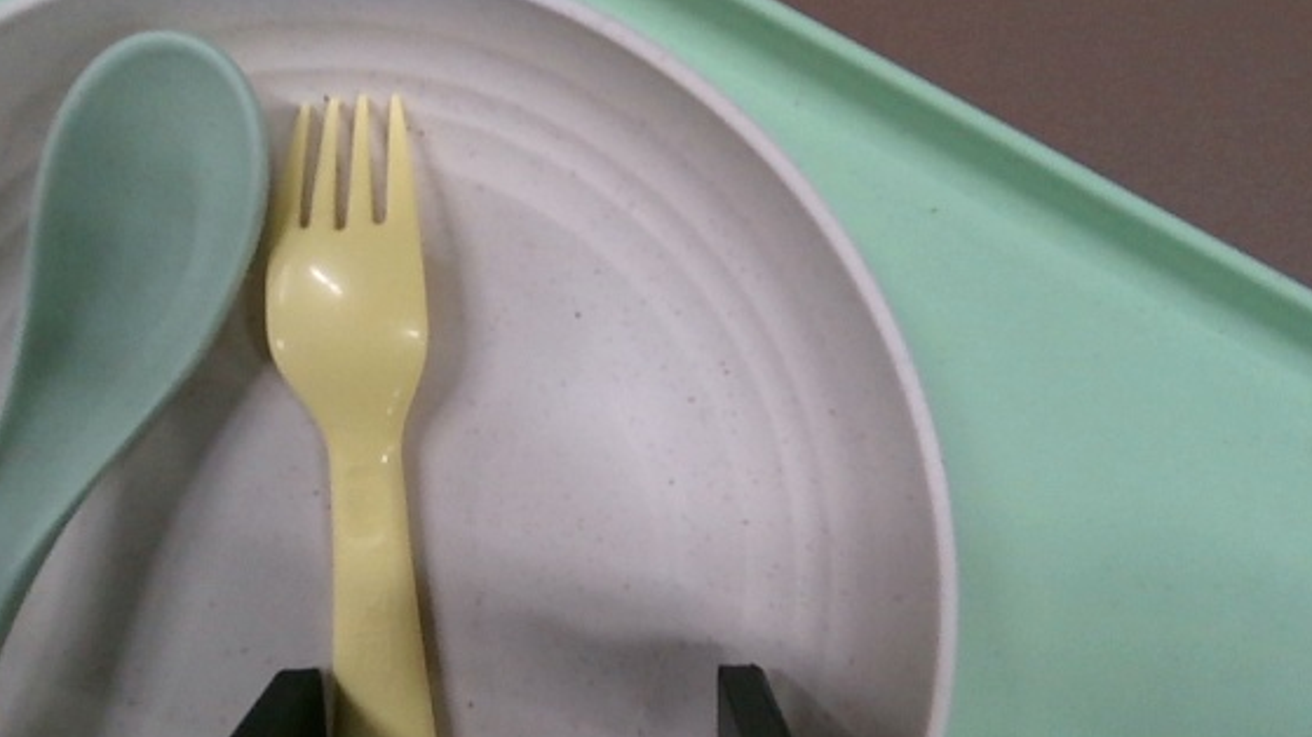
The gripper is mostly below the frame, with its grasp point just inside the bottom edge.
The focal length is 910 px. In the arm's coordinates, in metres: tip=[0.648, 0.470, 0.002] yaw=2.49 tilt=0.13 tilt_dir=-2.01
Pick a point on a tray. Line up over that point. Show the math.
Tray: pixel (1139, 508)
Going straight down, the gripper lands at: (521, 702)
Offset right in the picture ≈ 0.112 m
Offset up in the picture ≈ 0.034 m
Picture right, in the arm's axes = (cos(yaw), sin(yaw)) = (cos(2.49), sin(2.49)) = (-0.795, 0.606)
Picture up, in the arm's axes = (-sin(yaw), cos(yaw)) = (-0.606, -0.795)
Move = offset right × picture right + offset up × picture up = 0.112 × (-0.795, 0.606) + 0.034 × (-0.606, -0.795) = (-0.110, 0.041) m
New position = tip + move = (0.648, 0.470) + (-0.110, 0.041) = (0.538, 0.511) m
Distance to move = √((-0.110)² + 0.041²) = 0.117 m
Lined up to begin with (within 0.02 m)? 0.117 ≥ 0.02, so no
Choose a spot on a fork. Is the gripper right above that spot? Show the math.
Fork: pixel (357, 348)
Going straight down, the gripper lands at: (521, 702)
Offset right in the picture ≈ -0.022 m
Offset up in the picture ≈ 0.064 m
Picture right, in the arm's axes = (cos(yaw), sin(yaw)) = (cos(2.49), sin(2.49)) = (-0.795, 0.606)
Picture up, in the arm's axes = (-sin(yaw), cos(yaw)) = (-0.606, -0.795)
Move = offset right × picture right + offset up × picture up = -0.022 × (-0.795, 0.606) + 0.064 × (-0.606, -0.795) = (-0.021, -0.064) m
New position = tip + move = (0.648, 0.470) + (-0.021, -0.064) = (0.627, 0.406) m
Distance to move = √((-0.021)² + (-0.064)²) = 0.067 m
Lined up (within 0.02 m)? 0.067 ≥ 0.02, so no
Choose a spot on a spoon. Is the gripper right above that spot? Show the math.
Spoon: pixel (80, 348)
Going straight down, the gripper lands at: (521, 702)
Offset right in the picture ≈ -0.065 m
Offset up in the picture ≈ 0.064 m
Picture right, in the arm's axes = (cos(yaw), sin(yaw)) = (cos(2.49), sin(2.49)) = (-0.795, 0.606)
Picture up, in the arm's axes = (-sin(yaw), cos(yaw)) = (-0.606, -0.795)
Move = offset right × picture right + offset up × picture up = -0.065 × (-0.795, 0.606) + 0.064 × (-0.606, -0.795) = (0.013, -0.090) m
New position = tip + move = (0.648, 0.470) + (0.013, -0.090) = (0.661, 0.380) m
Distance to move = √(0.013² + (-0.090)²) = 0.091 m
Lined up (within 0.02 m)? 0.091 ≥ 0.02, so no
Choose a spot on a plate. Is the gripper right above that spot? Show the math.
Plate: pixel (646, 418)
Going straight down, the gripper lands at: (521, 702)
Offset right in the picture ≈ 0.023 m
Offset up in the picture ≈ 0.052 m
Picture right, in the arm's axes = (cos(yaw), sin(yaw)) = (cos(2.49), sin(2.49)) = (-0.795, 0.606)
Picture up, in the arm's axes = (-sin(yaw), cos(yaw)) = (-0.606, -0.795)
Move = offset right × picture right + offset up × picture up = 0.023 × (-0.795, 0.606) + 0.052 × (-0.606, -0.795) = (-0.050, -0.027) m
New position = tip + move = (0.648, 0.470) + (-0.050, -0.027) = (0.598, 0.443) m
Distance to move = √((-0.050)² + (-0.027)²) = 0.057 m
Lined up (within 0.02 m)? 0.057 ≥ 0.02, so no
